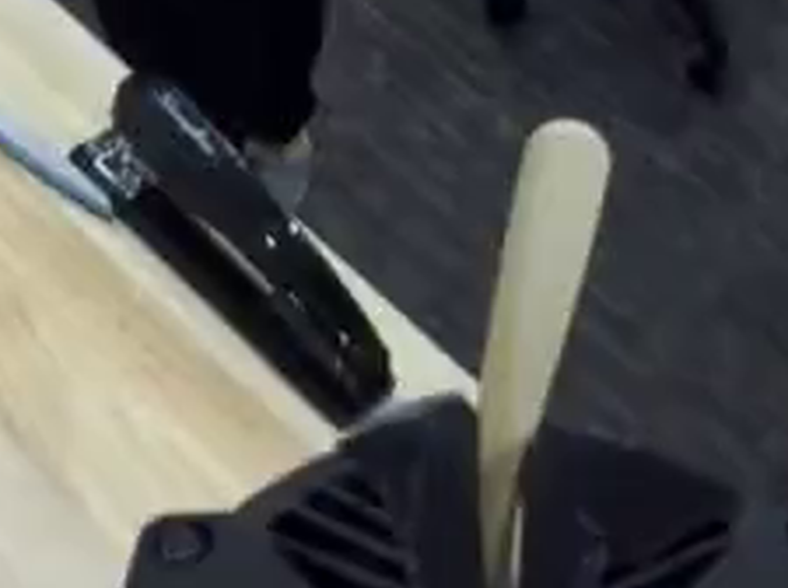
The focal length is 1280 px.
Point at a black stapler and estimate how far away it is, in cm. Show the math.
Location: (201, 211)
Edge pixels: (112, 112), (381, 402)
Span in pixels = √((381 − 112)² + (402 − 112)²) = 396 px
Real span ≈ 17.2 cm
Distance from the camera = focal length × real span / span in pixels = 1280 × 17.2 / 396 = 55.6 cm
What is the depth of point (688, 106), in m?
2.26
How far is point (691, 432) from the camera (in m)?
1.85
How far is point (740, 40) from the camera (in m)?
2.42
